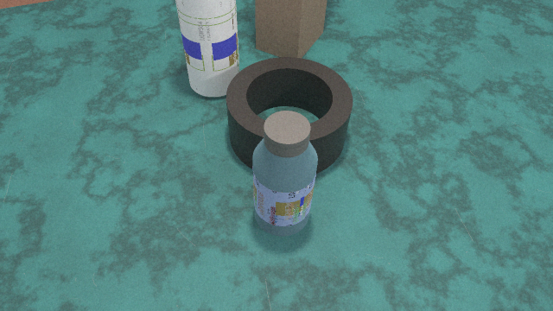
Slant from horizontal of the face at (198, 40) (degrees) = 90
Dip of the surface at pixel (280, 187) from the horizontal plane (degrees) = 89
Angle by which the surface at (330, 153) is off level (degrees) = 90
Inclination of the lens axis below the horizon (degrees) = 49
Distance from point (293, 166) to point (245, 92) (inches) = 4.7
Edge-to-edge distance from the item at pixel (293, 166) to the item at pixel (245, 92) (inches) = 0.5
